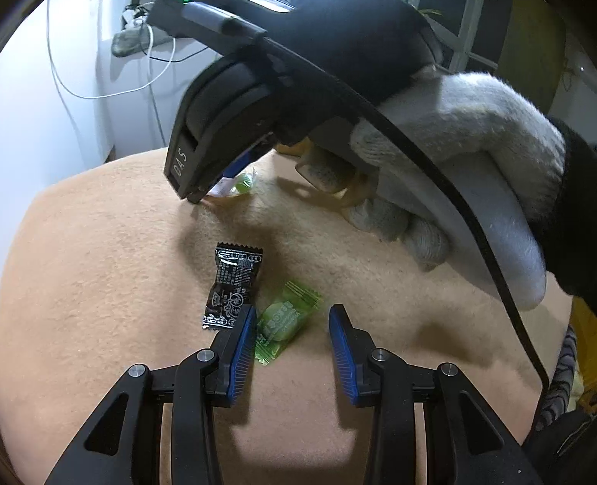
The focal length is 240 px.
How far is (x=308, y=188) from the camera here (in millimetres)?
210

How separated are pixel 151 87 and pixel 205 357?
2.186 feet

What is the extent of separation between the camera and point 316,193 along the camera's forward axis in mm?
207

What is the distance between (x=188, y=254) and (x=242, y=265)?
42mm

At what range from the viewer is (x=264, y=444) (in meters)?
0.082

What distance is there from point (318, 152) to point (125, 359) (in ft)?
0.490

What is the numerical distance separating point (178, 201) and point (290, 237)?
0.099 metres

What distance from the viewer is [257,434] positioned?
85mm

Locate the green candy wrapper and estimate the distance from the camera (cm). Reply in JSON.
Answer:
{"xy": [284, 321], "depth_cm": 12.1}

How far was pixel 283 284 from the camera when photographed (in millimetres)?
144

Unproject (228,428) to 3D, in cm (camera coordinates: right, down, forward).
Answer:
(-3.4, 9.0, 8.5)

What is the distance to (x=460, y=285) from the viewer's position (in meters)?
0.166

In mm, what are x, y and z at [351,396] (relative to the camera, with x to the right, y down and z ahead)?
(19, 53, 68)

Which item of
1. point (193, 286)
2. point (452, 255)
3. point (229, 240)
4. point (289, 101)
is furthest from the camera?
point (229, 240)

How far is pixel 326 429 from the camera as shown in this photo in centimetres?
9.1

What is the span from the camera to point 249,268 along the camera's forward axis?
0.448 feet

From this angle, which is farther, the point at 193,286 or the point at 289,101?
the point at 193,286

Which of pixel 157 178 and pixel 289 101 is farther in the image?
pixel 157 178
